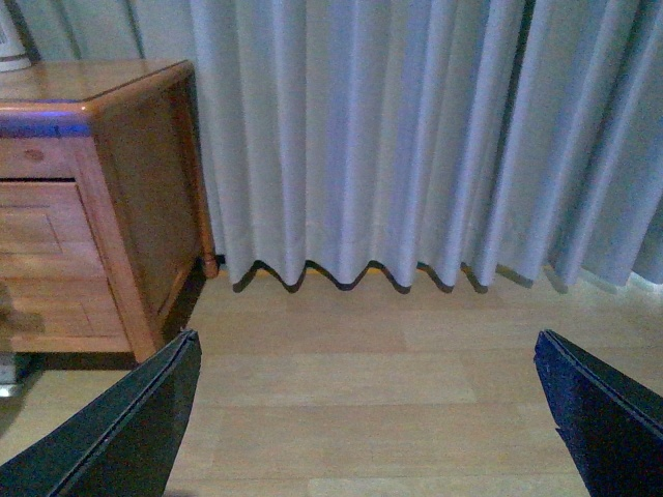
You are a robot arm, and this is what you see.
Of the spot at pixel (50,454) and the spot at pixel (505,118), the camera is farther from the spot at pixel (505,118).
Given the spot at pixel (443,404) and the spot at pixel (330,237), the farther one from the lens is the spot at pixel (330,237).
The distance from the camera to the spot at pixel (461,123) is 785 mm.
From the lens, the spot at pixel (373,136) is about 796 mm away.
The camera sees the spot at pixel (628,247) at a depth of 872 mm.
Measured point to point, the spot at pixel (50,454) and the spot at pixel (373,136) are 786 mm apart.
